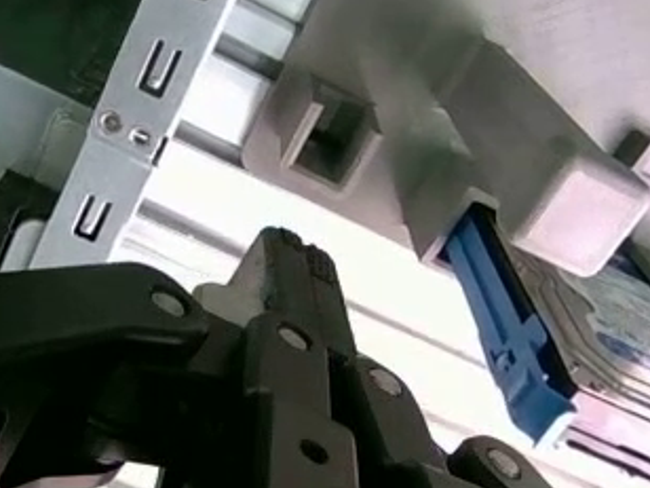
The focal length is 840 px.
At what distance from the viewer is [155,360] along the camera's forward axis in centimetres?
10.9

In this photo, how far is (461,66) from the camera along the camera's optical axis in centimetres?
35.0

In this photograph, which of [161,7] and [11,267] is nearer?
[161,7]

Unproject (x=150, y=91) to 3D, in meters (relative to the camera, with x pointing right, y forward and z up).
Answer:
(-0.037, 0.175, 0.031)

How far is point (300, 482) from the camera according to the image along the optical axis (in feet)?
0.283

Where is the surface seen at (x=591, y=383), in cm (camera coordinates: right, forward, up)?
(7.4, 24.1, -4.0)

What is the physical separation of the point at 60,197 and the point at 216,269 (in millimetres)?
207

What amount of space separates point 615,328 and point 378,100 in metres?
0.131

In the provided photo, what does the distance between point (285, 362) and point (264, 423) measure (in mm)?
20

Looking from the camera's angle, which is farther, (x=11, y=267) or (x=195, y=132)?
(x=195, y=132)

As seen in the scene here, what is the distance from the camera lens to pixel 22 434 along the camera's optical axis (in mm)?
100

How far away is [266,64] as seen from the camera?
350mm

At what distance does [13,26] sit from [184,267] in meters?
0.189

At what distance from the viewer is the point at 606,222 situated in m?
0.227

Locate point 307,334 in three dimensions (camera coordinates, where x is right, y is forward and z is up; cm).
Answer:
(-0.3, 12.5, -1.4)

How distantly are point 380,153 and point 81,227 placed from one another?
0.645 feet

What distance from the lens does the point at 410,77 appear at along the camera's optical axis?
351mm

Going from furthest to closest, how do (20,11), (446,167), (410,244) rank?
(410,244) > (446,167) > (20,11)

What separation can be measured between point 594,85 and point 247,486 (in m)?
0.308

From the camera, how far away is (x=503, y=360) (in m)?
0.266

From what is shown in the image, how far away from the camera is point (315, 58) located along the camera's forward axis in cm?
34.6

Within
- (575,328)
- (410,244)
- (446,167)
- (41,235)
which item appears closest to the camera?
(41,235)

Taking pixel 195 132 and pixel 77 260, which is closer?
pixel 77 260
